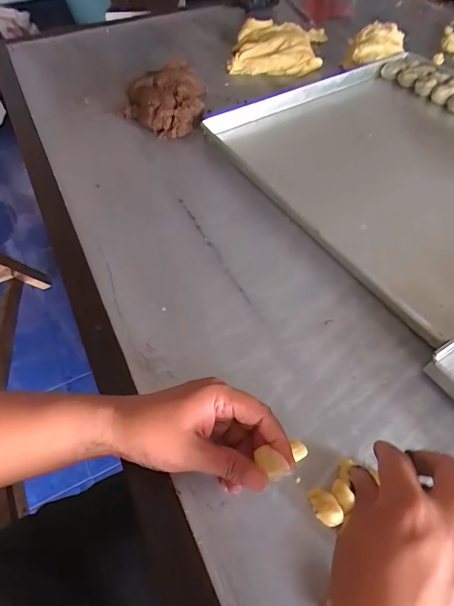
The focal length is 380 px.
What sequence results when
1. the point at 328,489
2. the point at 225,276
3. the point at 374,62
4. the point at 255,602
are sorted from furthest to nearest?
the point at 374,62, the point at 225,276, the point at 328,489, the point at 255,602

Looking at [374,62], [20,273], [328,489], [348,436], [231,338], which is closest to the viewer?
[328,489]

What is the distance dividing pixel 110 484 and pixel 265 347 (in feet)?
0.877

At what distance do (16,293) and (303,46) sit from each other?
3.637 ft

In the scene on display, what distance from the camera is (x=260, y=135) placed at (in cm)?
73.5

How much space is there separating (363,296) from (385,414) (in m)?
0.144

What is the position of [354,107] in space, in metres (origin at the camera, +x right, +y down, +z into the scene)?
(0.258, -0.397, 0.774)

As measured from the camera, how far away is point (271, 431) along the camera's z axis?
30.1 cm

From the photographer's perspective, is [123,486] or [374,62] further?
[374,62]

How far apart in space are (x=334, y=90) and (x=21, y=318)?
1.312 m

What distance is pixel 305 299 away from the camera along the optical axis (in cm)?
44.9

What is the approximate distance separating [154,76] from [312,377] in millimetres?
610

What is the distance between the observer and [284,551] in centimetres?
30.7

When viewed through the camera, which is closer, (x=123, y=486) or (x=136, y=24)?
(x=123, y=486)

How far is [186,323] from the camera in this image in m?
0.449

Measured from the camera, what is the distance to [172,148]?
0.648m

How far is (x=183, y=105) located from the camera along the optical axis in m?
0.662

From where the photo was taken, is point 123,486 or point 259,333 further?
point 123,486

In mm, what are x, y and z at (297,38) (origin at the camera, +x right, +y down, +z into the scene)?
(144, -538, 779)

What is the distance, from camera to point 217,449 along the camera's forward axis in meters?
0.299

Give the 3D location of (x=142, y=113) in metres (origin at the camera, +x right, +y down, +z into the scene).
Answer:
(-0.149, -0.332, 0.671)

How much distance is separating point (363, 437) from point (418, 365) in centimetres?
10.5

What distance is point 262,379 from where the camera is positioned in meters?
0.394
